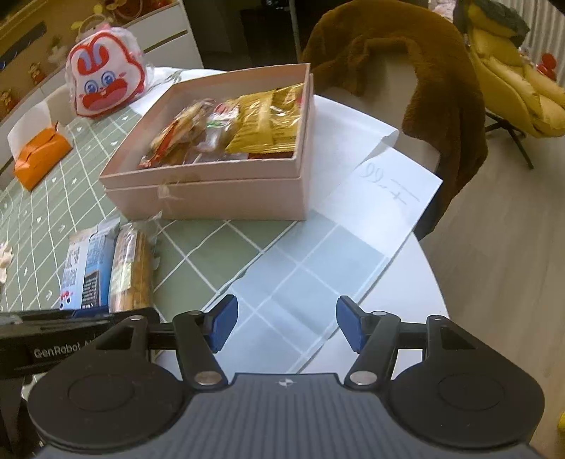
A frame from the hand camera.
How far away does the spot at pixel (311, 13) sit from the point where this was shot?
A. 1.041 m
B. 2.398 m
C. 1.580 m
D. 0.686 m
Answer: C
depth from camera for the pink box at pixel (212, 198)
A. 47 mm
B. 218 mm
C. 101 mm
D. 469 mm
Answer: B
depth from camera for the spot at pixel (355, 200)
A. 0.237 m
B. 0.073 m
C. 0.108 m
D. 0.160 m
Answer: A
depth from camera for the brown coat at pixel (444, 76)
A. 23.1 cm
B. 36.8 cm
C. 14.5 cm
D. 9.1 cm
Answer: B
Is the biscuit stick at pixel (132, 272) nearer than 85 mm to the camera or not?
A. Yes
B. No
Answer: B
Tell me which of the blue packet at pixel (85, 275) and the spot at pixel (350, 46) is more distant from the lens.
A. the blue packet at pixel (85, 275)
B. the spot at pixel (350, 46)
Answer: B
